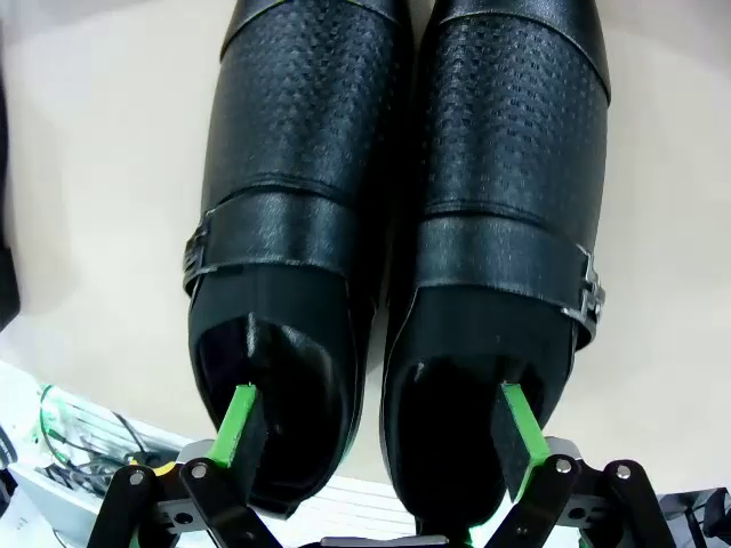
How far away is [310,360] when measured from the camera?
0.129 metres

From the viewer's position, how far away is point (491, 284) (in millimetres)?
119

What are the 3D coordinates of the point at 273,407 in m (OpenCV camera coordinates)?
(-0.033, 0.044, 0.139)

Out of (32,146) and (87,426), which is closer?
(32,146)

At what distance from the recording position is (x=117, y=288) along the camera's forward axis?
24.2 cm

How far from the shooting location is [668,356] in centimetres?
20.6

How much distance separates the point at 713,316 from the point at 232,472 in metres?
0.269

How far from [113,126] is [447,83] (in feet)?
0.620

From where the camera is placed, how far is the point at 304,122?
4.90 inches

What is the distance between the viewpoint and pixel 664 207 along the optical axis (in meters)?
0.172

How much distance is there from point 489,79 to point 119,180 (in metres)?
0.208

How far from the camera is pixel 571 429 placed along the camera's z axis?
23.8 cm

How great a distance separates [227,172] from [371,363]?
0.451ft

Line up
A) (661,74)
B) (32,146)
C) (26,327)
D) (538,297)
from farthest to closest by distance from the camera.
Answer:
1. (26,327)
2. (32,146)
3. (661,74)
4. (538,297)

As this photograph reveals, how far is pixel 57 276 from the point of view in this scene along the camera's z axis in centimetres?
24.8

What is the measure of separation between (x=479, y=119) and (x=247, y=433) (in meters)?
0.119

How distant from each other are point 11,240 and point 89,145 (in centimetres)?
13.4

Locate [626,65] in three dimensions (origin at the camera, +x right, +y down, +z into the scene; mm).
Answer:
(123, -103, 148)

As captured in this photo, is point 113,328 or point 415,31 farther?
point 113,328

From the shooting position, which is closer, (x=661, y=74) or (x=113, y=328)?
(x=661, y=74)

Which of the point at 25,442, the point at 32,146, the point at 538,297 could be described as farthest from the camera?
the point at 25,442

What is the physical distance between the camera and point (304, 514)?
1.784 ft

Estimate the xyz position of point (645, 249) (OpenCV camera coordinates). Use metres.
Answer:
(0.148, -0.018, 0.183)
